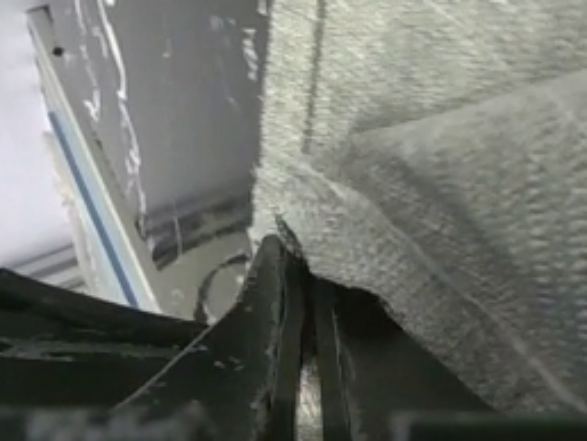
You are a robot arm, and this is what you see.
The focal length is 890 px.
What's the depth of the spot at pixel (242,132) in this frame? Roughly 204 millimeters.
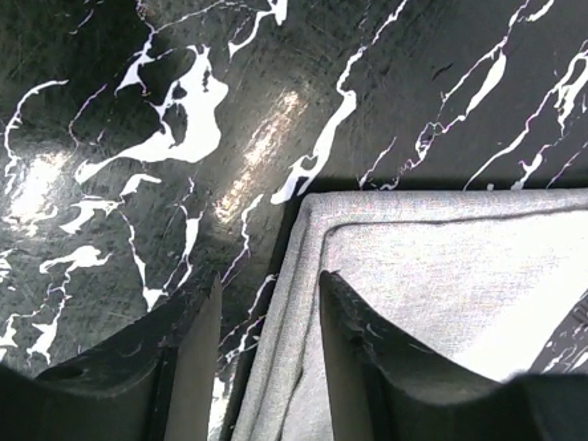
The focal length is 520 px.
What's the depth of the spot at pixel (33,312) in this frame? Roughly 184 millimeters.
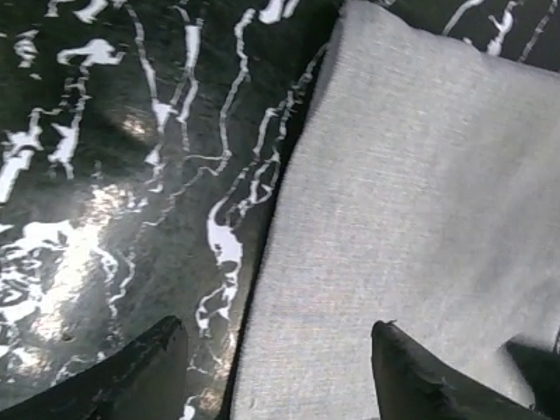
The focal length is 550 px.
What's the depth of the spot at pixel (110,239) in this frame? Roughly 246 millimeters.
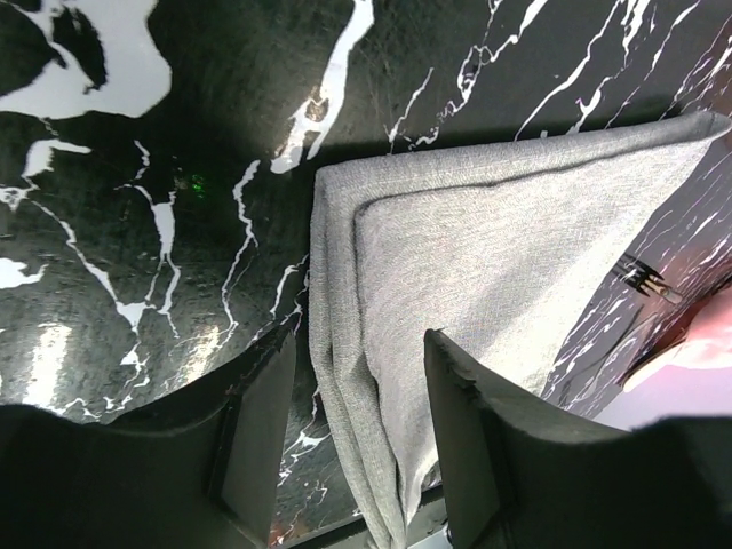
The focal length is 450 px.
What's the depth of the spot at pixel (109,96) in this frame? Roughly 96 millimeters.
